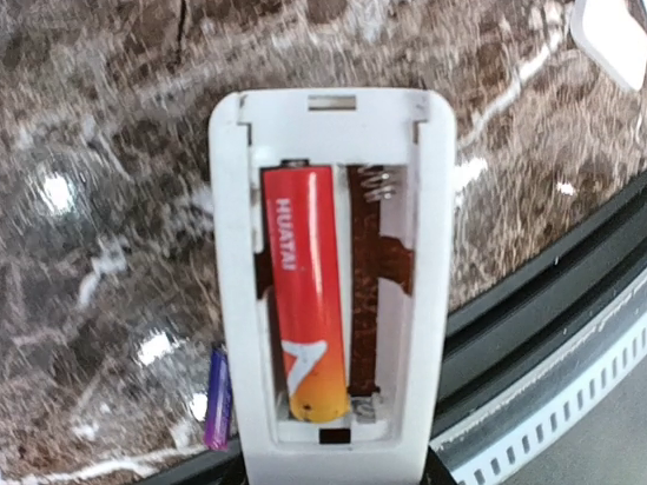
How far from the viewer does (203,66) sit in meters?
0.12

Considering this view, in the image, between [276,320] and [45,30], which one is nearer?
[276,320]

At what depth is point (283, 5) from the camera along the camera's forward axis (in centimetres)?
12.1

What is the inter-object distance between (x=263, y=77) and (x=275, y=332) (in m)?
0.09

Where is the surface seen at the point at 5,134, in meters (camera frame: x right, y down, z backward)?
(-0.110, -0.038, -0.107)

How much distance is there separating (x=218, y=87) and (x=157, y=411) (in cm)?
12.1

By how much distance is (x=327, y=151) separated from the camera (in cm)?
5.7

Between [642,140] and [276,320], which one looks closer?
[276,320]

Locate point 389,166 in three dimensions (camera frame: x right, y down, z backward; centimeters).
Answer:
(1.0, -1.2, -6.0)

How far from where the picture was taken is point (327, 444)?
0.228 ft

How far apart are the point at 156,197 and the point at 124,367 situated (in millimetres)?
65

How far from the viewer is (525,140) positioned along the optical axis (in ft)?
0.50

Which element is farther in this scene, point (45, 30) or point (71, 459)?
point (71, 459)

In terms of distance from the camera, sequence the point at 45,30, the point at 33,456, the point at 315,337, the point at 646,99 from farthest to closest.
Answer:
the point at 646,99
the point at 33,456
the point at 45,30
the point at 315,337

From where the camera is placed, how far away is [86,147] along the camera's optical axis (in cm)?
11.6

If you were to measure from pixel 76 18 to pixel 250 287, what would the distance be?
0.12m

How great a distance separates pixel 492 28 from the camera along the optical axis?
0.14m

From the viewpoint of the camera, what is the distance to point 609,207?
173 millimetres

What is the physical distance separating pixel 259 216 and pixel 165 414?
0.12 m

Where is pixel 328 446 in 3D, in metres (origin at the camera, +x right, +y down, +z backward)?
(0.001, 0.038, -0.069)

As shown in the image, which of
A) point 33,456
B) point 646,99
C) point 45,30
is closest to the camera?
point 45,30

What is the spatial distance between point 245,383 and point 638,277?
231 mm

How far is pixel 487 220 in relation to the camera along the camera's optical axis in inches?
6.12
